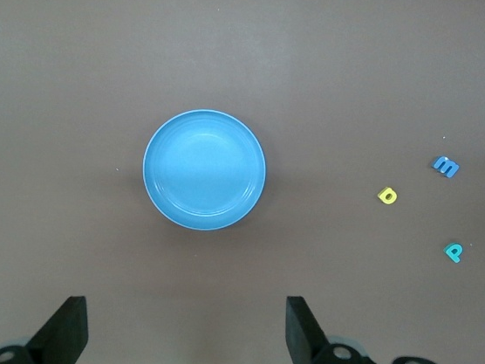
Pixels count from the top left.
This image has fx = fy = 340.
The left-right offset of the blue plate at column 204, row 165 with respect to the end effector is 0.3 cm right.
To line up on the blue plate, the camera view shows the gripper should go up.
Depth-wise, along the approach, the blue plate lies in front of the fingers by 40.0 cm.
